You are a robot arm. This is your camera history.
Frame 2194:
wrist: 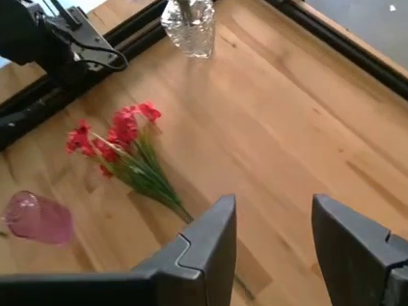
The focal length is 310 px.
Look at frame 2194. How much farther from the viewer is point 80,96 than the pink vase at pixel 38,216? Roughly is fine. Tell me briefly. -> Roughly 16 centimeters.
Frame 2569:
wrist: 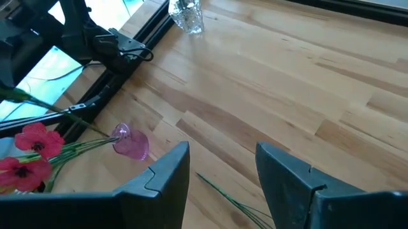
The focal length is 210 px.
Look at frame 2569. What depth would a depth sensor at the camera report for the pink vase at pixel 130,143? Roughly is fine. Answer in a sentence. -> The pink vase at pixel 130,143 sits about 42 centimeters away.
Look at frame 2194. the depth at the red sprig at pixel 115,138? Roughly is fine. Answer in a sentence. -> The depth is 50 centimeters.
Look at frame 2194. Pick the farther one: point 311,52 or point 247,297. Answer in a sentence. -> Point 311,52 is the more distant one.
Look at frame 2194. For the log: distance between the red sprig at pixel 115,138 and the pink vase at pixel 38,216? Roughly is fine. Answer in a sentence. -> It's about 14 centimeters.
